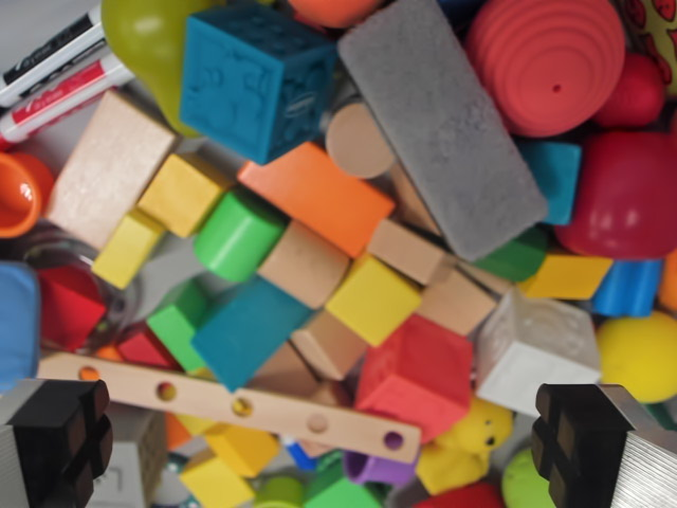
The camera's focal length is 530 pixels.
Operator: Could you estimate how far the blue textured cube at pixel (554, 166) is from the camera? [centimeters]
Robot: That's 29.0 cm.
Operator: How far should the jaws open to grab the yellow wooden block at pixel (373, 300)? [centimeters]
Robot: About 4.4 cm.
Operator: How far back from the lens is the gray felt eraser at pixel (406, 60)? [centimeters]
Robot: The gray felt eraser at pixel (406, 60) sits about 26.0 cm away.
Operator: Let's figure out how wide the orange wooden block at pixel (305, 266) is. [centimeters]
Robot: Approximately 4.5 cm.
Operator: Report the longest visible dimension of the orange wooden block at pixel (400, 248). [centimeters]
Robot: I'd guess 4.4 cm.
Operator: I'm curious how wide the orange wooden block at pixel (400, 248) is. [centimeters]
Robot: Close to 2.5 cm.
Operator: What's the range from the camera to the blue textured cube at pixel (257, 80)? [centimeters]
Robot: It's about 25.0 cm away.
